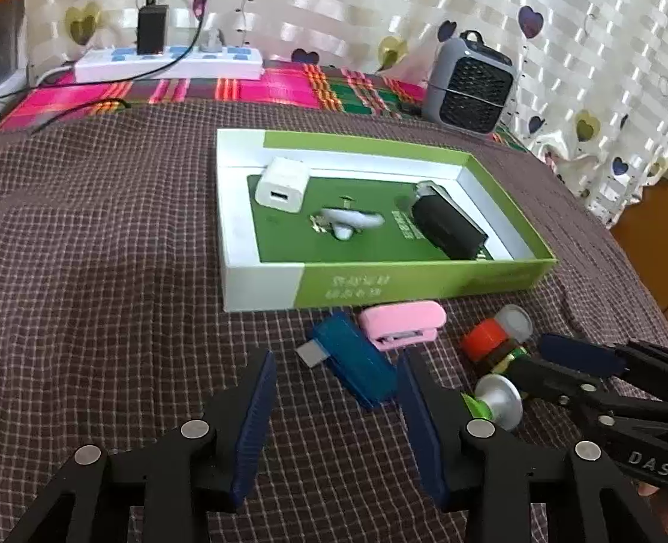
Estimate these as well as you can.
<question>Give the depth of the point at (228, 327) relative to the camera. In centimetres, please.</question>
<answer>18.8</answer>
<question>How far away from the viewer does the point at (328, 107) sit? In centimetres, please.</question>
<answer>41.9</answer>
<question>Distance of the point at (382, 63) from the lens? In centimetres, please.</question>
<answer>54.9</answer>
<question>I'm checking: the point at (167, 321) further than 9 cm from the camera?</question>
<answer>yes</answer>
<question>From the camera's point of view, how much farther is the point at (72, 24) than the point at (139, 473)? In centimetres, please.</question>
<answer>28.7</answer>
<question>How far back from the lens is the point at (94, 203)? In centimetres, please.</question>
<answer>22.0</answer>
